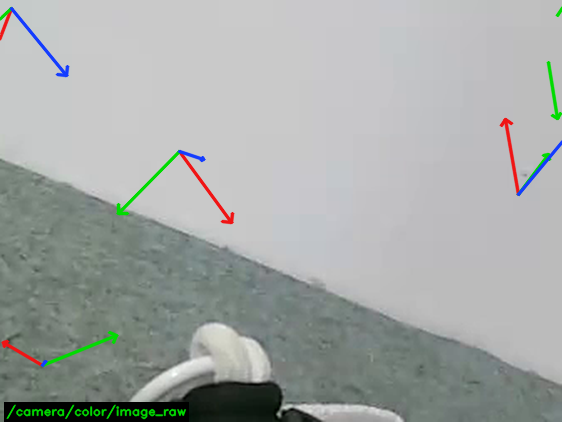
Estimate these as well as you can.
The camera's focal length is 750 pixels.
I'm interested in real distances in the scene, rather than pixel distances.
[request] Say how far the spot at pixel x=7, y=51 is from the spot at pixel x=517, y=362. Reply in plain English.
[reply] The actual distance between the spot at pixel x=7, y=51 and the spot at pixel x=517, y=362 is close to 44.0 cm.
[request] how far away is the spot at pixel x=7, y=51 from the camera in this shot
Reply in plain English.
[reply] The picture puts the spot at pixel x=7, y=51 at a depth of 56.0 cm.
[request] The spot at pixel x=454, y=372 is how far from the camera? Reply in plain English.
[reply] The z-distance from the camera to the spot at pixel x=454, y=372 is 52.0 cm.
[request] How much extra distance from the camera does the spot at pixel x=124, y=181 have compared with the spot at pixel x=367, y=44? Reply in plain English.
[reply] Depth-wise, the spot at pixel x=124, y=181 exceeds the spot at pixel x=367, y=44 by 7.9 cm.
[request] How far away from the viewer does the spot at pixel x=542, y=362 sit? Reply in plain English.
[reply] The camera depth at the spot at pixel x=542, y=362 is 55.6 cm.
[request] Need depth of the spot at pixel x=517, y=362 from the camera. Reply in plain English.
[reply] The spot at pixel x=517, y=362 has a depth from the camera of 55.9 cm.
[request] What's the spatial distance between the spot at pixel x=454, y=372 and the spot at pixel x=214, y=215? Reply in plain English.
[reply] In the real scene, the spot at pixel x=454, y=372 and the spot at pixel x=214, y=215 are separated by 21.2 cm, point to point.
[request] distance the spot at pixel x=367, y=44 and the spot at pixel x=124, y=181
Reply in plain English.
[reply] The Euclidean distance from the spot at pixel x=367, y=44 to the spot at pixel x=124, y=181 measures 21.2 cm.
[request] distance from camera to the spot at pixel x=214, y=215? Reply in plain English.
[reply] The picture puts the spot at pixel x=214, y=215 at a depth of 57.9 cm.
